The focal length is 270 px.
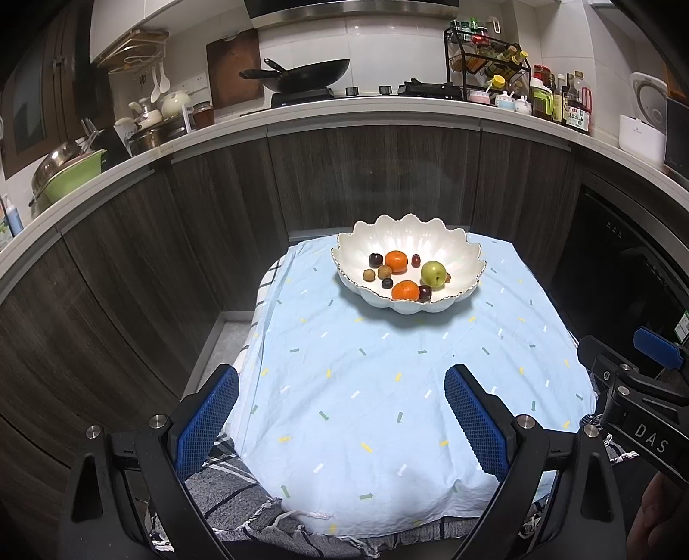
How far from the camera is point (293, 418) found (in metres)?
0.31

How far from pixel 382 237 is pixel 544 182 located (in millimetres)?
610

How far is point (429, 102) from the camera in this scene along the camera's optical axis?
506mm

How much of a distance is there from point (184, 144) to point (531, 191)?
1.07m

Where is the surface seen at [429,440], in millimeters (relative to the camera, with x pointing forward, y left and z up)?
(266, -104, -174)

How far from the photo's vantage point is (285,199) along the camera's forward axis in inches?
28.99

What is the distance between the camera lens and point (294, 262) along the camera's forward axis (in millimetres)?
574

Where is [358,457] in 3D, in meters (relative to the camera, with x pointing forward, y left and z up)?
(0.262, -0.019, -0.189)

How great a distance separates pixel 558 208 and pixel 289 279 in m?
0.90

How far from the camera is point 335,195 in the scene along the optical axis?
0.72 metres

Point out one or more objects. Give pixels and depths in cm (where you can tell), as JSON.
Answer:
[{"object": "green apple", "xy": [433, 274], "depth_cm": 44.5}, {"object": "wok", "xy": [308, 76], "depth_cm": 63.9}, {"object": "bottle rack", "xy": [483, 60]}, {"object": "white scalloped bowl", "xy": [457, 250], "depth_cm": 50.3}, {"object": "grey plaid blanket", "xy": [241, 513]}, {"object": "light blue cloth", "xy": [388, 388], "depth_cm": 33.2}]

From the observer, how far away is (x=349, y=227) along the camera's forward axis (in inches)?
31.07

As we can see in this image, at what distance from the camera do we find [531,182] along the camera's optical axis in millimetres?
618

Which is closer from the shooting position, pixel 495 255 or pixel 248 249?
pixel 495 255

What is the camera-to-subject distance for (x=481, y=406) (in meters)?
0.08

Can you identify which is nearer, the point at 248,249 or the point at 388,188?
the point at 388,188

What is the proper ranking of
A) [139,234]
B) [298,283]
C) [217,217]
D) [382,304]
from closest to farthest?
[382,304]
[298,283]
[139,234]
[217,217]

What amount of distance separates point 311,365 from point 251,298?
0.72 meters
